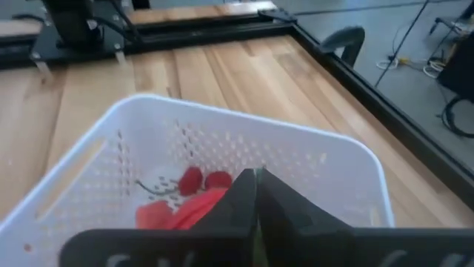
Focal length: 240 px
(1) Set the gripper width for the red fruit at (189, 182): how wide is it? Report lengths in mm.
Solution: About 19 millimeters, judging by the image.
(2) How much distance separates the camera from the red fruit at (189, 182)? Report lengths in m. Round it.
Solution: Roughly 0.22 meters from the viewpoint.
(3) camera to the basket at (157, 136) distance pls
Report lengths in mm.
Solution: Its depth is about 217 millimeters.
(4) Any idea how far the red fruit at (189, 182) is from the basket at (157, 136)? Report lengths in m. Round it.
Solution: Straight line: 0.05 meters.
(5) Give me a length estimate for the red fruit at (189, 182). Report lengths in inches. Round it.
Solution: Roughly 1 inch at its longest.
